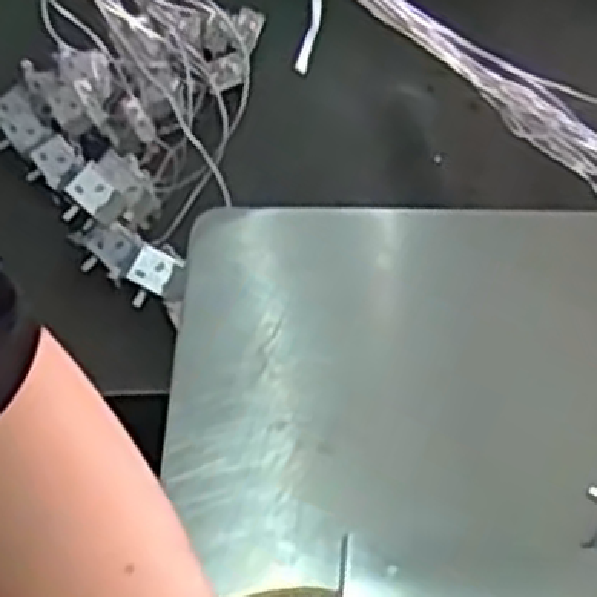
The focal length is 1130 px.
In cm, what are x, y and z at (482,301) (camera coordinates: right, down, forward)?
(12.4, 0.2, 75.1)

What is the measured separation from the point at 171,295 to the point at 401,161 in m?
0.279

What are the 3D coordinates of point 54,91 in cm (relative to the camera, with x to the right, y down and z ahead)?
(-21.0, -17.9, 97.6)

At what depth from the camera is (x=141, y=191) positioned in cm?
87.4

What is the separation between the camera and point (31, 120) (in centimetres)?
96.5

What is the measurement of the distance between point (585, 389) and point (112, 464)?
43.5 cm

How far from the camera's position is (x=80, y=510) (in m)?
0.368

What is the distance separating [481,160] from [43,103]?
39.6cm

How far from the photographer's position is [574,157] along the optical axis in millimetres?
959

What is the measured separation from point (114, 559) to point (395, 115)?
2.458 ft

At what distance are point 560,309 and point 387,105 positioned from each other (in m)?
0.410

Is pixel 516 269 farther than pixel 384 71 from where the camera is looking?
No

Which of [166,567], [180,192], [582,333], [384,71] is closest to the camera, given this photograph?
[166,567]

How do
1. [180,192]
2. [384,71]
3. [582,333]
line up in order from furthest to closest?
[384,71], [180,192], [582,333]

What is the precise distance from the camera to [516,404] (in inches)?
30.29

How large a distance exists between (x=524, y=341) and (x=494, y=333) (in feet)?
0.067

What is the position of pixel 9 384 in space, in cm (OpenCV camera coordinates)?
(-9.5, 2.8, 38.0)

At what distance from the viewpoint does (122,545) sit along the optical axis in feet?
1.201

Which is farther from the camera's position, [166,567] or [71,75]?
[71,75]

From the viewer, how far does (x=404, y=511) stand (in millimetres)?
818

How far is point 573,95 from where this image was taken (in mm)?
952

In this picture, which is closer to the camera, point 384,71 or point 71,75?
point 71,75

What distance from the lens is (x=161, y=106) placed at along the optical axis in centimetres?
95.7
